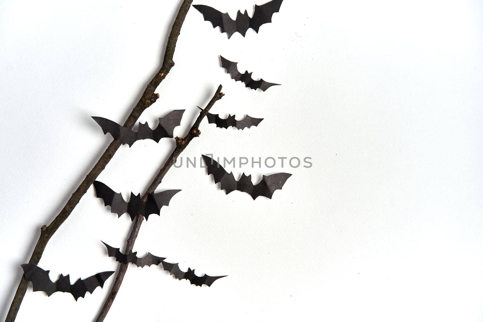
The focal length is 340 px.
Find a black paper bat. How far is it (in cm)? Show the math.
Position in the image: (63, 281)
Endpoints: (25, 277), (103, 285)
Span in the image = √((103 - 25)² + (285 - 277)²) = 78 px
Actual span ≈ 8.4 cm
Distance from the camera = focal length · actual span / span in the image = 340 · 8.4 / 78 = 36.6 cm
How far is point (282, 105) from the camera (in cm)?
41.1
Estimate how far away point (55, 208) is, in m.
0.371
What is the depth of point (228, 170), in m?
0.406
